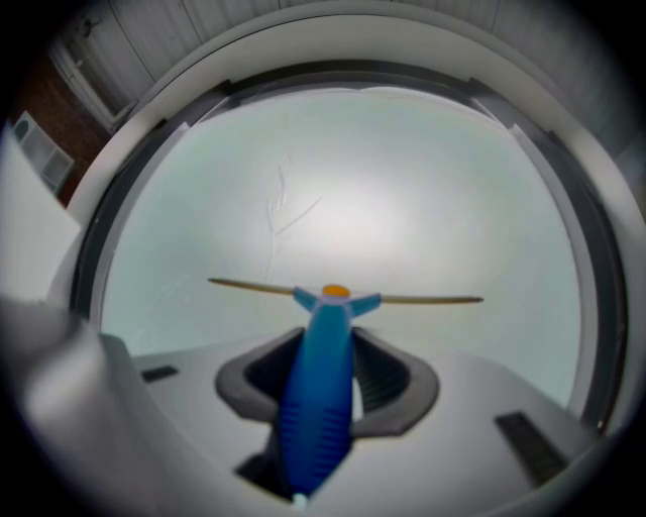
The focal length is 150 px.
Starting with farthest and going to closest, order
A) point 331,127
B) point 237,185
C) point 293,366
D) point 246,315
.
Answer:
point 331,127, point 237,185, point 246,315, point 293,366

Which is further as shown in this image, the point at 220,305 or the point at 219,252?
the point at 219,252

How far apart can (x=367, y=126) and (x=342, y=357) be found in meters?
0.42

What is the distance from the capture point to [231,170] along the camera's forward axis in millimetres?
281

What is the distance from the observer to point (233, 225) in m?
0.22

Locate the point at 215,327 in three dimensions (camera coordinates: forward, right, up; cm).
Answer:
(17.2, -15.5, -10.3)

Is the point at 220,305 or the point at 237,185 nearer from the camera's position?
the point at 220,305

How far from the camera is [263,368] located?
6.2cm

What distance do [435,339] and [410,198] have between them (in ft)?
0.64

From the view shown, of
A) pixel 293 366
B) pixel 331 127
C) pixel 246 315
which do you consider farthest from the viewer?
pixel 331 127

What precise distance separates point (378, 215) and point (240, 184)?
25.8 centimetres

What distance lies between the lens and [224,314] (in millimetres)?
177

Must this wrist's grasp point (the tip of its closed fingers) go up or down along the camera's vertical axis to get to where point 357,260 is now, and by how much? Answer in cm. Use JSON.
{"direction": "up", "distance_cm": 4.6}

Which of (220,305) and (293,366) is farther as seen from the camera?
(220,305)

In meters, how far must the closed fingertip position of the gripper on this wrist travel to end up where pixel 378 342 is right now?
0.05

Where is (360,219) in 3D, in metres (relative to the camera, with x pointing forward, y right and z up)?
(0.201, 0.046, 0.047)

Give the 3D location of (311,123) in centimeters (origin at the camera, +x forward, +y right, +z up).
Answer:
(30.9, -3.8, 32.6)

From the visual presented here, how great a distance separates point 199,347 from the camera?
0.536 feet

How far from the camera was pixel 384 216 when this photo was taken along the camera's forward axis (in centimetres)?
19.9

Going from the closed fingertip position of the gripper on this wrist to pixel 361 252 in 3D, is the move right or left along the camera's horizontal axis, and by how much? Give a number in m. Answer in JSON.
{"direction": "right", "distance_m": 0.051}

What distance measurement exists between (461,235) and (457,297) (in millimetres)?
90

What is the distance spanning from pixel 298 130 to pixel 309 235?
0.962 ft

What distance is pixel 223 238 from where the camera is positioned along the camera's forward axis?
21.8 cm

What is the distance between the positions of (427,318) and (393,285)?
58 millimetres

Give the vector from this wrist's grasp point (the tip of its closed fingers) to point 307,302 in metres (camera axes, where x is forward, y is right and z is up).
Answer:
(0.026, -0.011, 0.010)

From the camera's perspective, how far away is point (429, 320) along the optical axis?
0.489 ft

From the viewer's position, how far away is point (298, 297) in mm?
144
